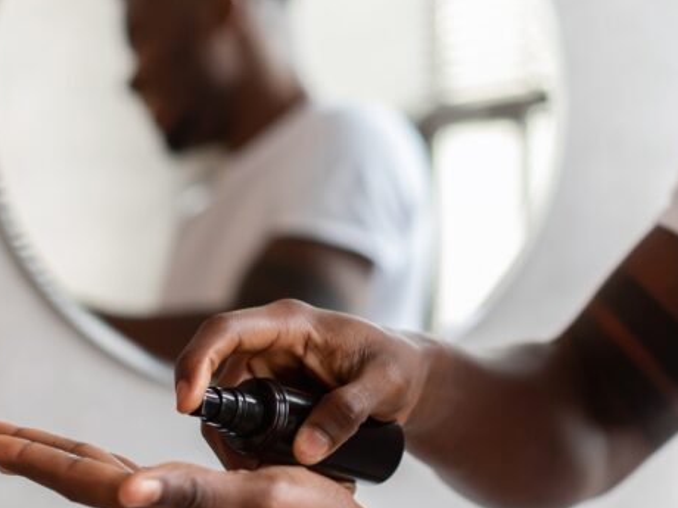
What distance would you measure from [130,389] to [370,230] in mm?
295

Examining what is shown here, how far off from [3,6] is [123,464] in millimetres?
853

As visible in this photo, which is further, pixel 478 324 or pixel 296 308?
pixel 478 324

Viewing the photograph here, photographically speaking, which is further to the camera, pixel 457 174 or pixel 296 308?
pixel 457 174

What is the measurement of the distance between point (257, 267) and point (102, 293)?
155 mm

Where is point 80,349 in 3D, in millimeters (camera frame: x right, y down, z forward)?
(-257, 96, 1565)

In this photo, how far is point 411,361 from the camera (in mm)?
1007

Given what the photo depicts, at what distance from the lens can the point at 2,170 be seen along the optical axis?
152 centimetres

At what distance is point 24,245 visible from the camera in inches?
60.2

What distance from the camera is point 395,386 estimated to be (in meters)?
0.98

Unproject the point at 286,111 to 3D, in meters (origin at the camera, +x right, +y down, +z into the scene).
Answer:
(-0.05, -0.15, 1.59)

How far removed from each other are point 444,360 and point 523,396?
97 mm

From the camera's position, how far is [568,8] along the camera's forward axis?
5.51ft

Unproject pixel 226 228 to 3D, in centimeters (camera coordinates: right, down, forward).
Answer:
(-11, -3, 157)

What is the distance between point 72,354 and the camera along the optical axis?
1.56 metres

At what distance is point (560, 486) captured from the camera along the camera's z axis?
1.13 metres

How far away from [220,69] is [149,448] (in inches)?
15.4

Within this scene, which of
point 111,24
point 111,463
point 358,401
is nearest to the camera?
point 111,463

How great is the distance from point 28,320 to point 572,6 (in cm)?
67

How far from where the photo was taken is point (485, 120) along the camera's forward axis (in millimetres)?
1659

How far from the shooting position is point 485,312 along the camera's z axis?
1.66 metres

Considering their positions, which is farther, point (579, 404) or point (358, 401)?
point (579, 404)

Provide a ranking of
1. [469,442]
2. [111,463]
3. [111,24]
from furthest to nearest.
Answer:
[111,24]
[469,442]
[111,463]
